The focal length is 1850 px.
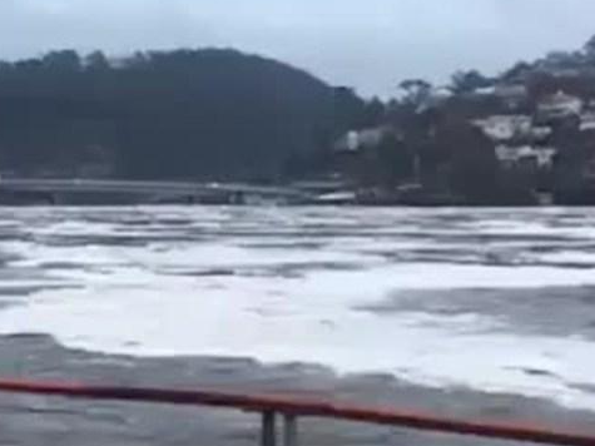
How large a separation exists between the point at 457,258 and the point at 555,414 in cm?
2412

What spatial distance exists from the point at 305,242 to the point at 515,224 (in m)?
15.8

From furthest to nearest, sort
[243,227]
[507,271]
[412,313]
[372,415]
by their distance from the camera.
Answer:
1. [243,227]
2. [507,271]
3. [412,313]
4. [372,415]

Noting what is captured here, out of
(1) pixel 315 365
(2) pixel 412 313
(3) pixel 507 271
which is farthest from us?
(3) pixel 507 271

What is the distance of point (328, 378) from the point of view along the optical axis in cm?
1469

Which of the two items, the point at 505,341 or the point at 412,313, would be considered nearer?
the point at 505,341

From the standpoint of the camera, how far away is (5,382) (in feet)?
25.3

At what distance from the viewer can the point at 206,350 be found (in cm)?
1736

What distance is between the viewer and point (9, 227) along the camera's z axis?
66828 millimetres

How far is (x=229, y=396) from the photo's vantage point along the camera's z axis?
688 centimetres

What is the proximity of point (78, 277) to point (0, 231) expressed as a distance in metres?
32.2

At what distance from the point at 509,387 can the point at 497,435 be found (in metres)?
7.96

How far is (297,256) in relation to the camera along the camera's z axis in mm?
38589

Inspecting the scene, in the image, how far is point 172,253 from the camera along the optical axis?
4082 centimetres

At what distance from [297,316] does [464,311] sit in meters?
2.02

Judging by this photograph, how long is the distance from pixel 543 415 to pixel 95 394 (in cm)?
560

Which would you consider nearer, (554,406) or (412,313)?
(554,406)

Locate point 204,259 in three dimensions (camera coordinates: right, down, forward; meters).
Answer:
(-1.86, 0.74, 37.12)

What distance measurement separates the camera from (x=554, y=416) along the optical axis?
40.2 ft

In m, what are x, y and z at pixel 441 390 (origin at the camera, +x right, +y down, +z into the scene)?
(1.06, 1.24, 13.81)

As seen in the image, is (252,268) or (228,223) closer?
(252,268)

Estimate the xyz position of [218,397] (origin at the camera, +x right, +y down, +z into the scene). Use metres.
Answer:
(-0.29, 0.65, 6.89)

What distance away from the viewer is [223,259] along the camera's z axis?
122 ft
